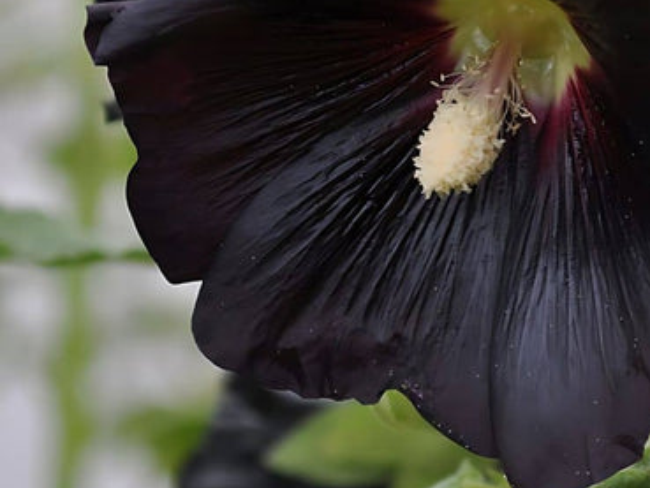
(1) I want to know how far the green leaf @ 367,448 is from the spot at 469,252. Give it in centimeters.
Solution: Approximately 9.8 centimeters
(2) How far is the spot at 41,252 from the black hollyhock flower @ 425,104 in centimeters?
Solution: Approximately 8.9 centimeters
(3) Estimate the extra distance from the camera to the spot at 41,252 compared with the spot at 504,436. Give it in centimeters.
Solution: Approximately 9.0 centimeters
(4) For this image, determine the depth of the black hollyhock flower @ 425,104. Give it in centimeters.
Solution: Approximately 38.0 centimeters
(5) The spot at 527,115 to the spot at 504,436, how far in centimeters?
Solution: Approximately 4.9 centimeters
